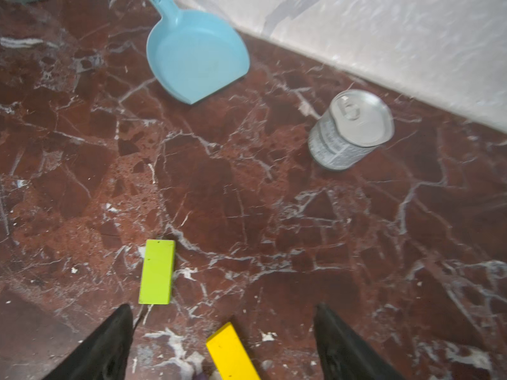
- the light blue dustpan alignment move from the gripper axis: 1.7 in to the left, 4.4 in up.
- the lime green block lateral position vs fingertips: 2.7 in to the left.
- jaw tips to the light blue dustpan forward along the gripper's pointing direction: 12.9 in.
